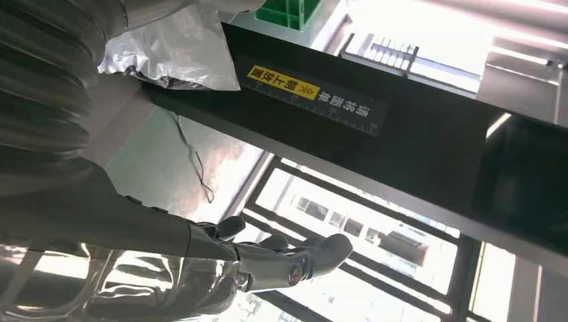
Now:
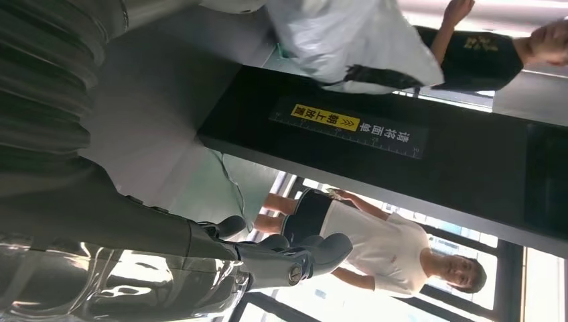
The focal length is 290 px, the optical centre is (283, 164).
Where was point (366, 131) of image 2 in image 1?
[325, 101]
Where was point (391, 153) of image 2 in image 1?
[347, 126]
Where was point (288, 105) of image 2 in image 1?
[245, 65]
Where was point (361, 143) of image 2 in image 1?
[317, 113]
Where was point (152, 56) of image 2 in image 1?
out of view
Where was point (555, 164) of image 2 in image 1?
[510, 153]
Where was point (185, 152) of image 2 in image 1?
[127, 106]
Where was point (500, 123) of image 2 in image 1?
[461, 106]
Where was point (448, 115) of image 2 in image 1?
[412, 93]
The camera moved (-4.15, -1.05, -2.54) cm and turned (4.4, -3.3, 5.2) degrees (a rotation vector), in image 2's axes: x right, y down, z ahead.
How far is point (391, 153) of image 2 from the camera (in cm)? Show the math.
Same point in image 1: (347, 126)
Lens distortion: small
With the camera's turn undone = (347, 126) rotated by (-4.4, 3.3, -5.2) degrees = (361, 142)
Parallax in x = 361 − 391 = -30 px
Pixels from centre = 361 − 283 = 78 px
Depth = (focal length × move right − pixels from centre × move ahead) ÷ parallax = (290 × (-4.15) − 78 × (-2.54)) ÷ (-30) = (-1203.5 − (-198.12)) ÷ (-30) = -1005.38 ÷ (-30) = 33.5 cm
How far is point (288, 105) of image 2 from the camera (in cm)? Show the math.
Same point in image 1: (245, 65)
Lens distortion: small
With the camera's turn undone = (245, 65) rotated by (-4.4, 3.3, -5.2) degrees = (255, 93)
Parallax in x = 255 − 288 = -33 px
Pixels from centre = 255 − 283 = -28 px
Depth = (focal length × move right − pixels from centre × move ahead) ÷ parallax = (290 × (-4.15) − (-28) × (-2.54)) ÷ (-33) = (-1203.5 − 71.12) ÷ (-33) = -1274.62 ÷ (-33) = 38.6 cm
